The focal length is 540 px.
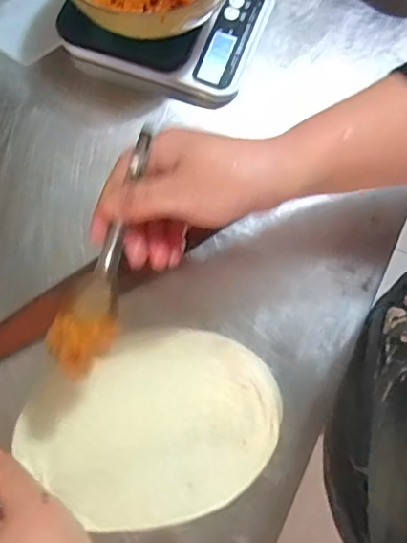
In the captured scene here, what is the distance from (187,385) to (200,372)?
0.014 m

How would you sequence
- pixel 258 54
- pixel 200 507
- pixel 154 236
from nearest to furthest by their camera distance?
pixel 154 236, pixel 200 507, pixel 258 54

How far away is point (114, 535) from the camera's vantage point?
1.436ft

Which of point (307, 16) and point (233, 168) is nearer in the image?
point (233, 168)

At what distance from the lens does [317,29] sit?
0.502 meters

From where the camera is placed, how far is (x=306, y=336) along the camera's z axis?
45.2 cm

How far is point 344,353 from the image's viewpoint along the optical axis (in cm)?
44.9

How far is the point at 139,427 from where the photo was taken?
44.3cm

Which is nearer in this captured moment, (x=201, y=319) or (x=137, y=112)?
(x=201, y=319)

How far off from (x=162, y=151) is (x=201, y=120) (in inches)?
7.74

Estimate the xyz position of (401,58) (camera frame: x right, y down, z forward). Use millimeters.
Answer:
(193, -206, 503)

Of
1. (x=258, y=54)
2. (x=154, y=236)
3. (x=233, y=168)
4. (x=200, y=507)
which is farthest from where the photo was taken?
(x=258, y=54)

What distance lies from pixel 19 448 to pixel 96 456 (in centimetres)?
6.0

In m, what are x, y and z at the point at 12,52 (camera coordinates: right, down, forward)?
(-0.192, -0.219, 0.509)

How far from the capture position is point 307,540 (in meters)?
1.308

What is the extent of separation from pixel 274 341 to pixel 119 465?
0.499 ft

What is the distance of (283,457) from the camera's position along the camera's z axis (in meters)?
0.444

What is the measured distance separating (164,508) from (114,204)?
0.786 ft

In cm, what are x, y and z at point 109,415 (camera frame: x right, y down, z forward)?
(-7.4, 11.1, 44.4)

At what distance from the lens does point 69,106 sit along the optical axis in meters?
0.503

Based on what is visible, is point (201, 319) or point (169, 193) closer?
point (169, 193)

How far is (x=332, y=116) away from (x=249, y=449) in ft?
0.852

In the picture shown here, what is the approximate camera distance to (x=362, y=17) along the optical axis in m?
0.504
